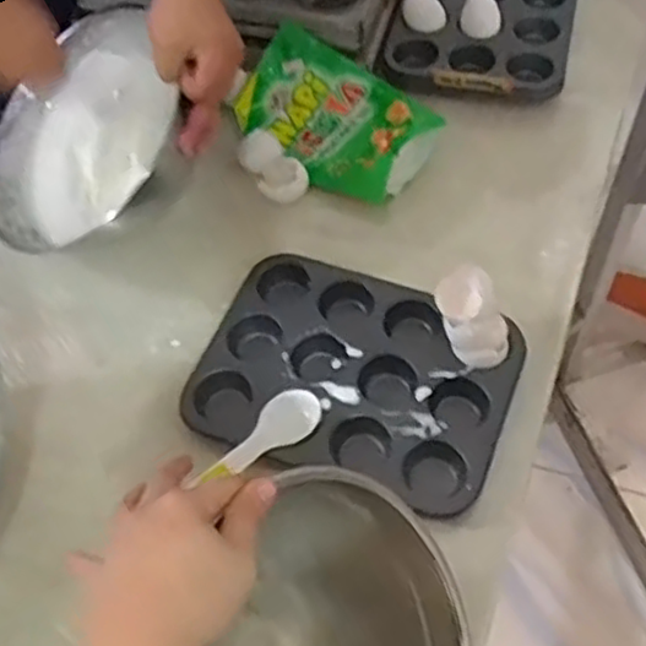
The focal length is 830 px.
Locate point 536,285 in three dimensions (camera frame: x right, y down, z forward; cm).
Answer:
(18.9, -3.4, 73.3)

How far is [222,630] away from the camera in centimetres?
36.0

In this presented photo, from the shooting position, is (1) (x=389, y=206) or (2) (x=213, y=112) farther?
(1) (x=389, y=206)

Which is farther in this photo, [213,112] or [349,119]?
[349,119]

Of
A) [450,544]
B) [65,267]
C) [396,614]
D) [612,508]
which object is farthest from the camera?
[612,508]

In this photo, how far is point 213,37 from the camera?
660 mm

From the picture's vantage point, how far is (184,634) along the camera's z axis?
13.61 inches

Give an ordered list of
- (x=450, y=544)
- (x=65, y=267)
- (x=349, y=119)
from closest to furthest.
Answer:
(x=450, y=544) < (x=65, y=267) < (x=349, y=119)

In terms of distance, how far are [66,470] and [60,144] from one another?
32.0cm

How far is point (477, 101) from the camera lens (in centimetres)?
87.0

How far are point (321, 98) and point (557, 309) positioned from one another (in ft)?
1.058

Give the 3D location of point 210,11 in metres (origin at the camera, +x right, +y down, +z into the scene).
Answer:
(-0.091, -0.250, 0.662)

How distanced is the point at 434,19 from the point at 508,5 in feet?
0.266

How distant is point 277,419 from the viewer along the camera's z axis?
0.659 m

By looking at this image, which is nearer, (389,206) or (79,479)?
(79,479)

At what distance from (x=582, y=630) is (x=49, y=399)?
0.916 meters

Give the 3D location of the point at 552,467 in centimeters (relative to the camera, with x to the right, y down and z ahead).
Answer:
(37.2, 23.5, 134.4)

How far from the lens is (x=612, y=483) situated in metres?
1.314

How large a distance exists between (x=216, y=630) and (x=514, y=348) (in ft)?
1.301

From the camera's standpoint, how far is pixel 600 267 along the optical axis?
45.62 inches

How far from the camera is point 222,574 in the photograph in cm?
37.6

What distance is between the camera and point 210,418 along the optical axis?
26.47 inches

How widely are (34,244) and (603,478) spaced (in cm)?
95.4
